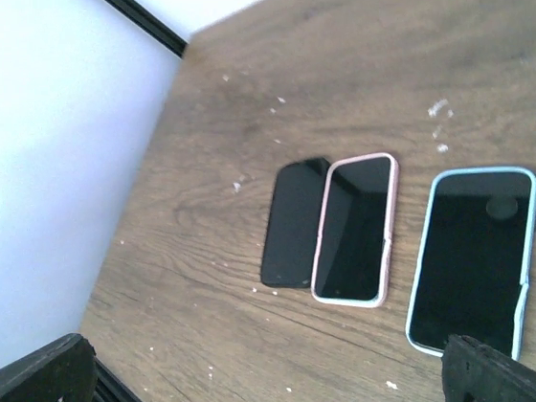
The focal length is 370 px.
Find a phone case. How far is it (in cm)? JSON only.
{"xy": [371, 303], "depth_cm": 32.9}
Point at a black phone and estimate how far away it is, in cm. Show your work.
Location: (288, 252)
Endpoints: (283, 286), (304, 160)
Span in the image = √((304 - 283)² + (286 - 160)²) = 128 px
Real span ≈ 15.2 cm
Distance from the camera = focal length × real span / span in the image = 370 × 15.2 / 128 = 43.9 cm
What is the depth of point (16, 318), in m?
0.721
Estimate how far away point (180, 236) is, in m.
0.596
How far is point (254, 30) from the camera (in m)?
0.662
